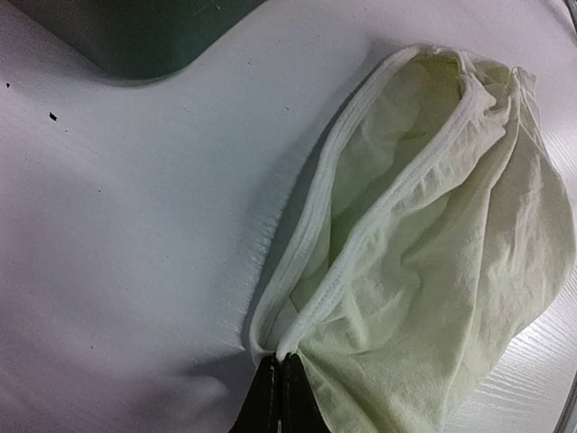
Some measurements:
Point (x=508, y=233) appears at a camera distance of 125mm.
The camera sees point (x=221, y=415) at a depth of 91mm.
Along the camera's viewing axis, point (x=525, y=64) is 181mm out.
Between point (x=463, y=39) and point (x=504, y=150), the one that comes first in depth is point (x=504, y=150).
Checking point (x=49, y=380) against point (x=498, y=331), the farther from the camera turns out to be point (x=498, y=331).
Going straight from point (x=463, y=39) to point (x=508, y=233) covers 129mm.
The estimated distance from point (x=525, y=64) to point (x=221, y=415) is 313mm.
